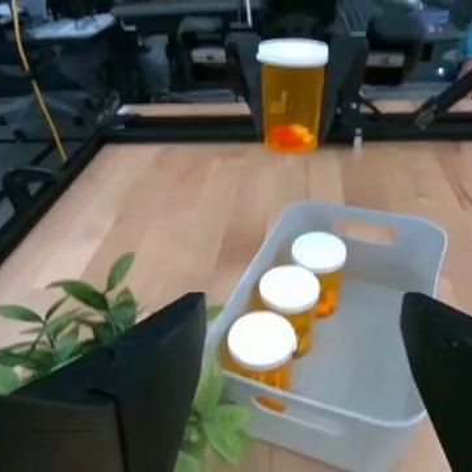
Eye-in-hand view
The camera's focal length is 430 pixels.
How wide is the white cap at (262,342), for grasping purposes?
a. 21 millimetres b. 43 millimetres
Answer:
b.
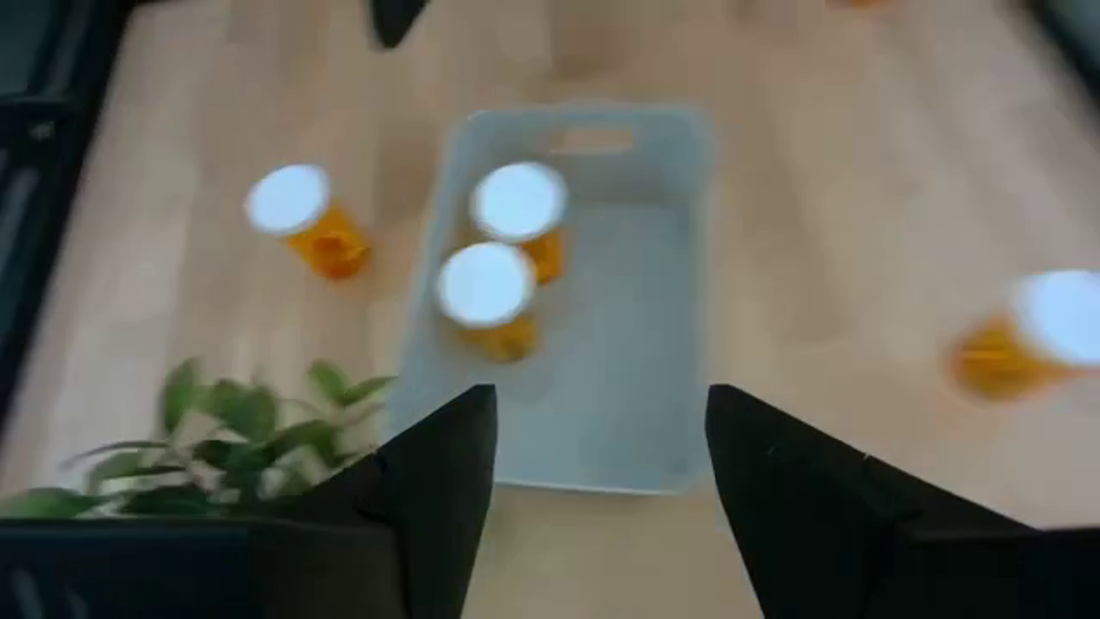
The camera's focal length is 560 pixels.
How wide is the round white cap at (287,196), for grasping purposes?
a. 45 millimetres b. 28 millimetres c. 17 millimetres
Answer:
a.
